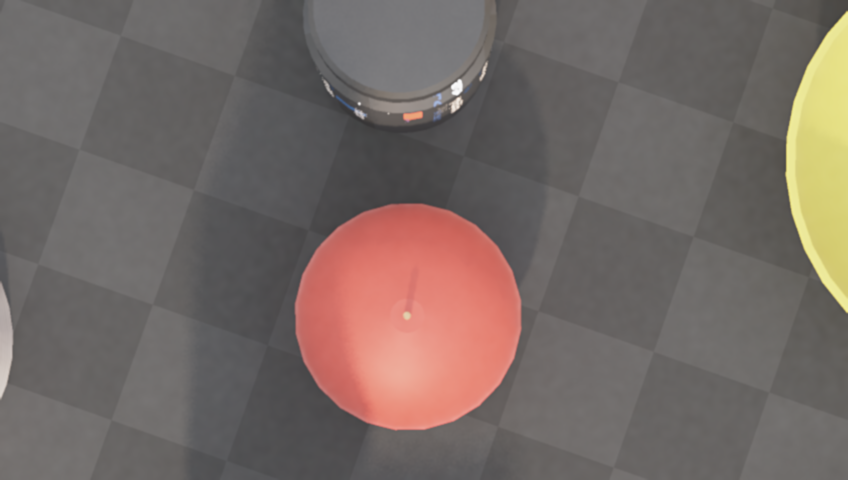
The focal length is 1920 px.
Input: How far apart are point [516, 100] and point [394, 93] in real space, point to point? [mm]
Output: approx. 105 millimetres
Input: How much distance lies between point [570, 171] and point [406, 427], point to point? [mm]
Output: approx. 123 millimetres
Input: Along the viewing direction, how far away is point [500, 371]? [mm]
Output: approx. 684 millimetres
